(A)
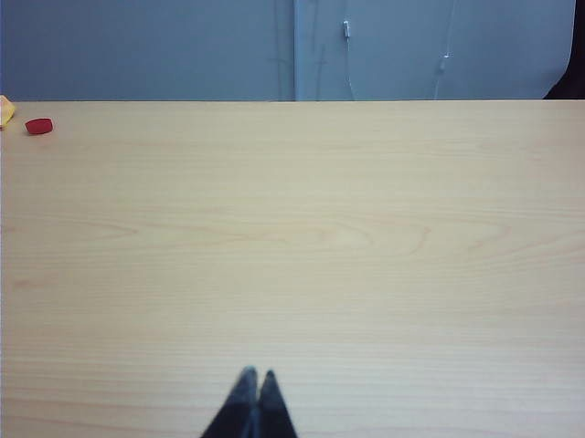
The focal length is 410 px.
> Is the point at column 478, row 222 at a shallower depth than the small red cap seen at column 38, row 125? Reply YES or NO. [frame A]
YES
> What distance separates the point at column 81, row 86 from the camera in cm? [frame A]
It's 174.1 cm away.
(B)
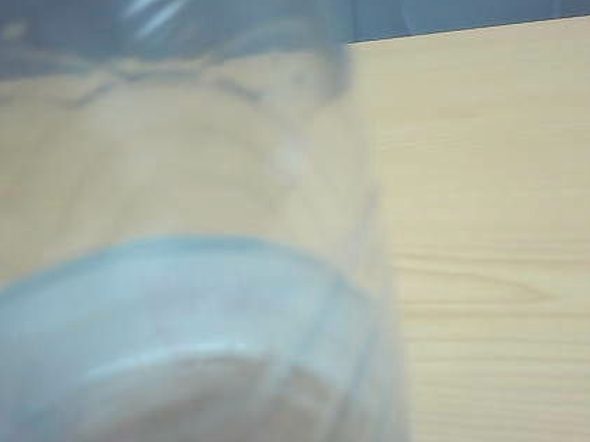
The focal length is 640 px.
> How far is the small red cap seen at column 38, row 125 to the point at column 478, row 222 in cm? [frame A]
Around 56.1 cm.
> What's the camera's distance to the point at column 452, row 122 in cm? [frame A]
The depth is 59.4 cm.
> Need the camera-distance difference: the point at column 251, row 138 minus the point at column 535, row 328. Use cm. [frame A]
27.0 cm more distance.
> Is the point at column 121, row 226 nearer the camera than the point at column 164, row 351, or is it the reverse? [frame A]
The point at column 164, row 351 is nearer the lens.
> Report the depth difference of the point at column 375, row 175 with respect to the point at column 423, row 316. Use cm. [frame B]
About 11.2 cm further away.
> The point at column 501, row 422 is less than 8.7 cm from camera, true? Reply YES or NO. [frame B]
NO
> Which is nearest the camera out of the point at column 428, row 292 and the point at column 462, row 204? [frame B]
The point at column 428, row 292 is in front.
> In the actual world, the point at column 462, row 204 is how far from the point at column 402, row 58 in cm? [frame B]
About 24.1 cm apart.
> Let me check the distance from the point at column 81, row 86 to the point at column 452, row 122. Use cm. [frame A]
It's about 166.3 cm.
